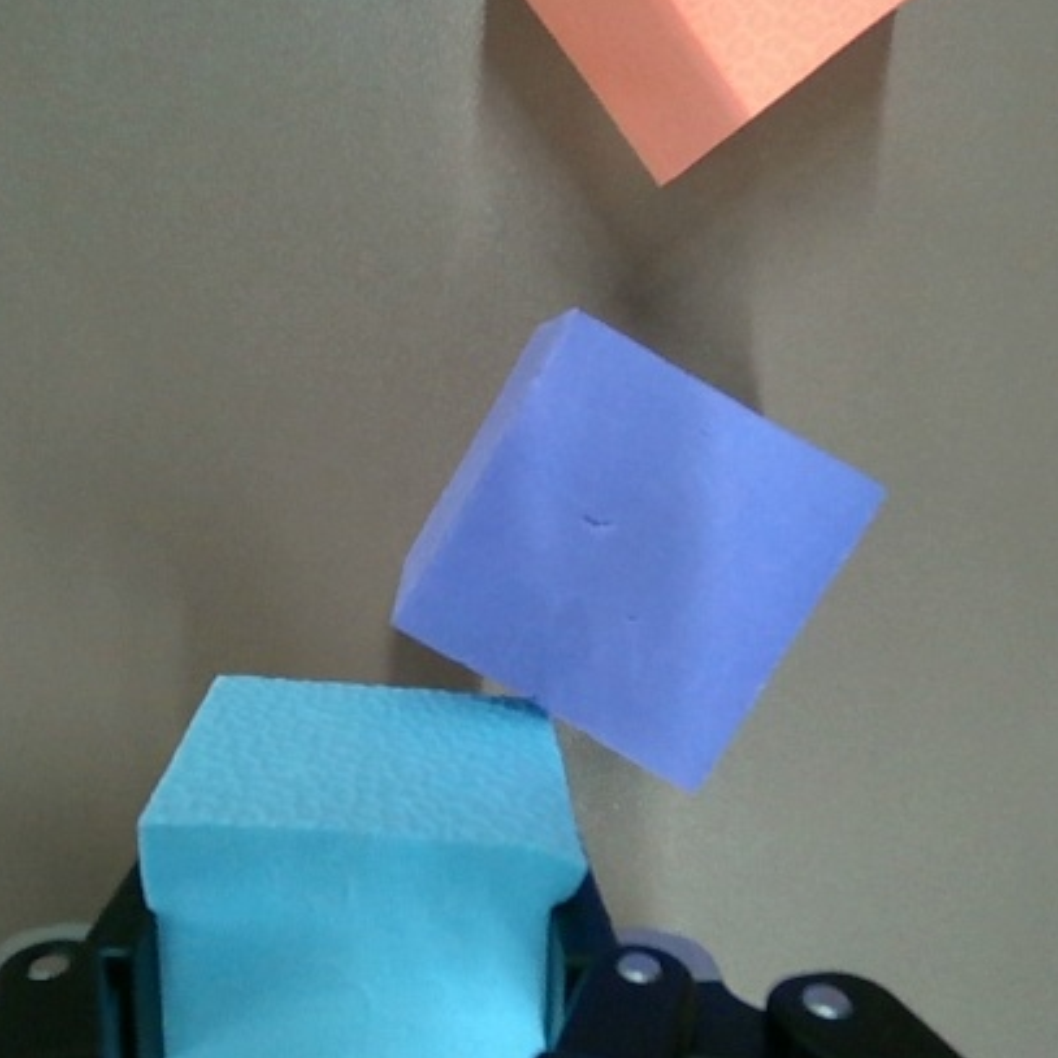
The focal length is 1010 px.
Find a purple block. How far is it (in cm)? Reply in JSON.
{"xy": [638, 567], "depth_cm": 16.6}
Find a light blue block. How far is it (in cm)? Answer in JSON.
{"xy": [360, 898], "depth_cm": 13.1}
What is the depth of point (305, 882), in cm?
13.1
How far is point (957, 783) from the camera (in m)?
0.23
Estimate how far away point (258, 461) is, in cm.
22.3
